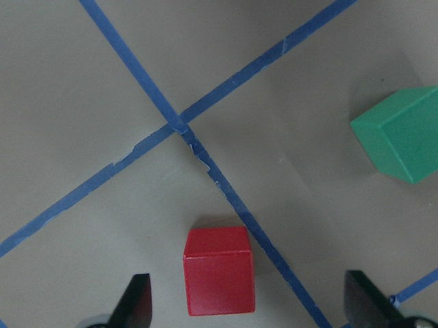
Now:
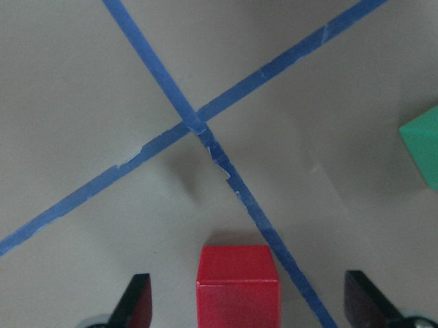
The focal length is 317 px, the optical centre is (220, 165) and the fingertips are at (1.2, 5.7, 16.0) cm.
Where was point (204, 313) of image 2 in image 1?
[191, 280]
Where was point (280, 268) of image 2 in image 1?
[257, 245]
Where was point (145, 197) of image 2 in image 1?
[138, 190]
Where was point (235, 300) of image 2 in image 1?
[216, 268]
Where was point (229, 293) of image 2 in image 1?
[211, 263]
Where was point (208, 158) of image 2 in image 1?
[191, 154]
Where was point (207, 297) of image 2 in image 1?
[193, 267]
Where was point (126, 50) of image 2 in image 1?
[118, 65]
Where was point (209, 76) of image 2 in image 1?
[188, 84]
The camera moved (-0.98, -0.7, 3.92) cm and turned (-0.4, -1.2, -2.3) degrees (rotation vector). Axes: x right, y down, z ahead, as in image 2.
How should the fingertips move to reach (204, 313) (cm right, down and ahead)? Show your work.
Same point in image 1: (191, 280)
Lens distortion: small
With the camera's turn undone = (191, 280) rotated by (0.4, 1.2, 2.3) degrees = (193, 276)
Disparity in y = 276 - 313 = -37 px
Pixels from centre = 276 - 165 = 111 px
Depth = (focal length * move down - pixels from centre * move ahead) / disparity = (317 * (-0.7) - 111 * 3.92) / (-37) = (-221.9 - 435.12) / (-37) = -657.02 / (-37) = 17.8 cm
Right of the camera = (x - centre x) * depth / focal length = (204 - 220) * 17.8 / 317 = -0.9 cm
Down from the camera = (y - centre y) * depth / focal length = (313 - 165) * 17.8 / 317 = 8.3 cm
Offset = (right, down, depth) - fingertips = (-0.9, 8.3, 17.8) - (1.2, 5.7, 16.0) = (-2.1, 2.6, 1.8) cm
Between the fingers? no
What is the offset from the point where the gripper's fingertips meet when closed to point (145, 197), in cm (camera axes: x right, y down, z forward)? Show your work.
Same point in image 1: (138, 190)
Lens distortion: small
With the camera's turn undone = (138, 190) rotated by (0.4, 1.2, 2.3) degrees = (144, 184)
Disparity in y = 184 - 197 = -13 px
Pixels from centre = 184 - 165 = 19 px
Depth = (focal length * move down - pixels from centre * move ahead) / disparity = (317 * (-0.7) - 19 * 3.92) / (-13) = (-221.9 - 74.48) / (-13) = -296.38 / (-13) = 22.8 cm
Right of the camera = (x - centre x) * depth / focal length = (145 - 220) * 22.8 / 317 = -5.4 cm
Down from the camera = (y - centre y) * depth / focal length = (197 - 165) * 22.8 / 317 = 2.3 cm
Offset = (right, down, depth) - fingertips = (-5.4, 2.3, 22.8) - (1.2, 5.7, 16.0) = (-6.6, -3.4, 6.8) cm
Between the fingers? no
